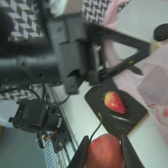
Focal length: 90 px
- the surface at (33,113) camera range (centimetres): 29
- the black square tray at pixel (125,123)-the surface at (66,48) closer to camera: surface at (66,48)
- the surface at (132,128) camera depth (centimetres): 23
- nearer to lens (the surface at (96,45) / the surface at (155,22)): surface at (96,45)
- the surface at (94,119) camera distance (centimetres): 31
